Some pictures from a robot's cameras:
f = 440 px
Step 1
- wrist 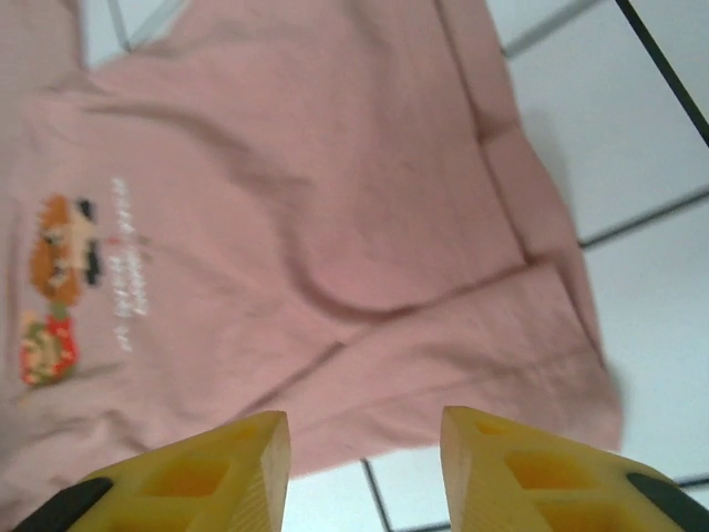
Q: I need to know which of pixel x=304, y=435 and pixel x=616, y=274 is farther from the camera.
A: Pixel x=304, y=435
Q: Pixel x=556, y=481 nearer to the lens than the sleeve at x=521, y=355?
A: Yep
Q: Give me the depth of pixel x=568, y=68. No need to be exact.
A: 8 in
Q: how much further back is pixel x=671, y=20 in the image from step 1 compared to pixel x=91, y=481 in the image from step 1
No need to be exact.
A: 4 in
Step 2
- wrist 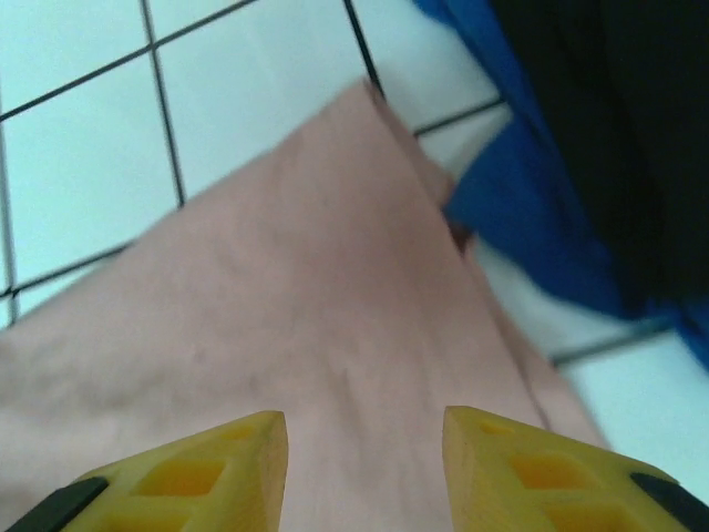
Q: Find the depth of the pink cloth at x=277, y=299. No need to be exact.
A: 7 in
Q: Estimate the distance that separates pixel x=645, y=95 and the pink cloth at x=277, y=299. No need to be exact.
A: 5 in
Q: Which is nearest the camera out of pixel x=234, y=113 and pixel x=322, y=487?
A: Pixel x=322, y=487
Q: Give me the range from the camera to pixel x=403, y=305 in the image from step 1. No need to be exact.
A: 9 in
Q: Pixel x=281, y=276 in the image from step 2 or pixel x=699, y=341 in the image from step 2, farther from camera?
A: Pixel x=281, y=276 in the image from step 2
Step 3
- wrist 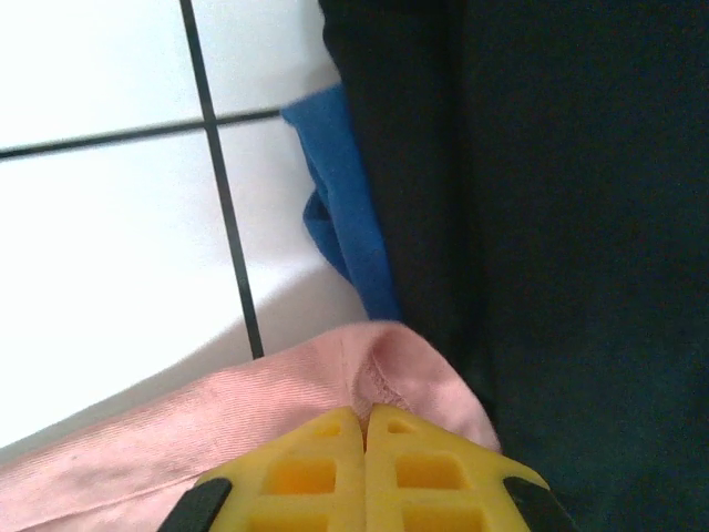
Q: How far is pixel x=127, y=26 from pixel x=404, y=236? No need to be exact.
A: 5 in
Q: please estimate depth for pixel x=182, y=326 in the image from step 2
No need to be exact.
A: 7 in
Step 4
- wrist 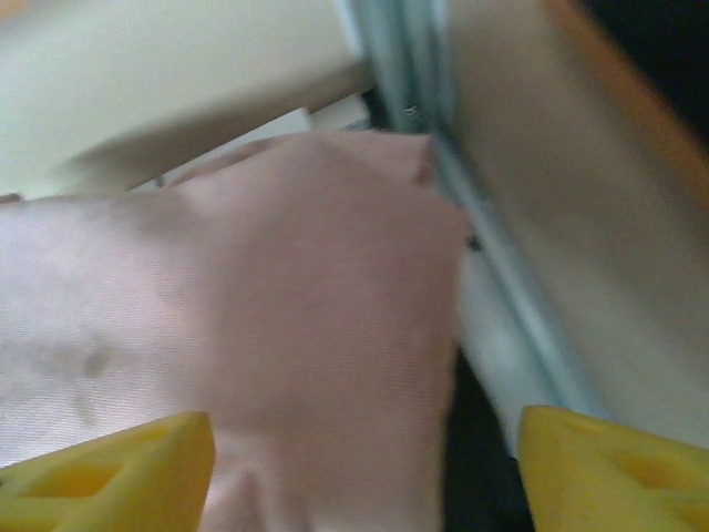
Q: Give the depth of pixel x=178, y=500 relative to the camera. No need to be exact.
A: 3 in
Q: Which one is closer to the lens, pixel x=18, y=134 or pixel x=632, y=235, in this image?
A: Pixel x=632, y=235
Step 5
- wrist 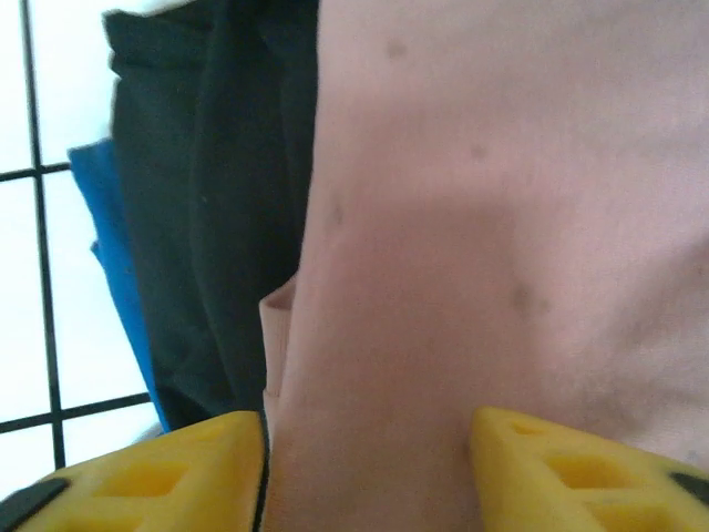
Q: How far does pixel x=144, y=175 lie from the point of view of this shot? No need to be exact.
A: 6 in
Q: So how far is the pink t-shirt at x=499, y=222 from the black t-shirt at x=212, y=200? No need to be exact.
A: 3 in
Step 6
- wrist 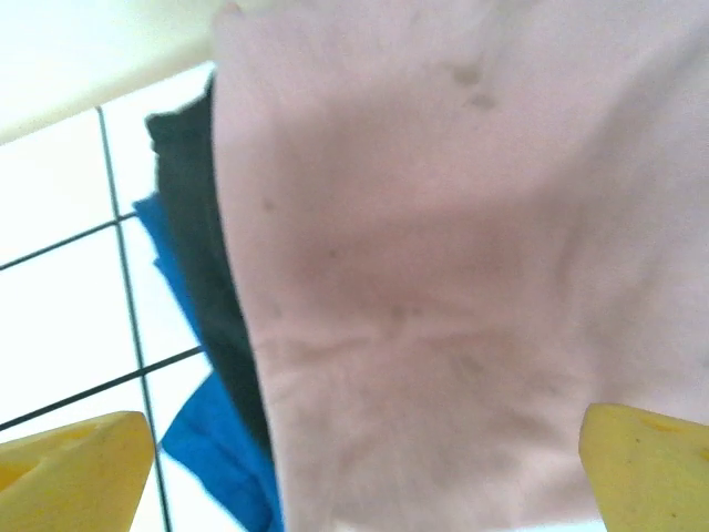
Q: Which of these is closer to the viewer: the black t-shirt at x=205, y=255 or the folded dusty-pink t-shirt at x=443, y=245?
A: The folded dusty-pink t-shirt
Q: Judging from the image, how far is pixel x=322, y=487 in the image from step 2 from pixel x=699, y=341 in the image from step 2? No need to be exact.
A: 5 in
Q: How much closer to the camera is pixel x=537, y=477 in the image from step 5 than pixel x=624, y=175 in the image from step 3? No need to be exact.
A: 2 in
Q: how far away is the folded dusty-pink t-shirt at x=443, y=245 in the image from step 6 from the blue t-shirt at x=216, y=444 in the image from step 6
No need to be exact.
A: 6 in
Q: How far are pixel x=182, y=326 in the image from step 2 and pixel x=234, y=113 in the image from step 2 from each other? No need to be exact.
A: 4 in
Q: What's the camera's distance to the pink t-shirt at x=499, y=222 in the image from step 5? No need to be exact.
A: 4 in
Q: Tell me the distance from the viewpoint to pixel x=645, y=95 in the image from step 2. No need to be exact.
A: 5 in
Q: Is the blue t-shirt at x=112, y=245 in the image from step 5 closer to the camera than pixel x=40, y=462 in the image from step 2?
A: Yep
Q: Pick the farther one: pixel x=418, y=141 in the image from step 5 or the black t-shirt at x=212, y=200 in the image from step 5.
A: The black t-shirt at x=212, y=200 in the image from step 5
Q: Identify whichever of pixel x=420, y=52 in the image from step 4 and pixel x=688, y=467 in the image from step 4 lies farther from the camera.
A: Pixel x=420, y=52 in the image from step 4
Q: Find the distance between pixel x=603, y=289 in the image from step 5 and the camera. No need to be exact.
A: 4 in
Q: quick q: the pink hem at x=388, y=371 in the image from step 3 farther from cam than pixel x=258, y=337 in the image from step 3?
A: Nope
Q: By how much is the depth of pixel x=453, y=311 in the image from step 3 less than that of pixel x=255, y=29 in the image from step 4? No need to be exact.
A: 4 in
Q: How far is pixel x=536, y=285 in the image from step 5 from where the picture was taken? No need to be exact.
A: 4 in
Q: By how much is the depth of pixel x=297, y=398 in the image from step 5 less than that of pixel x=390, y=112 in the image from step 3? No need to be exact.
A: 1 in
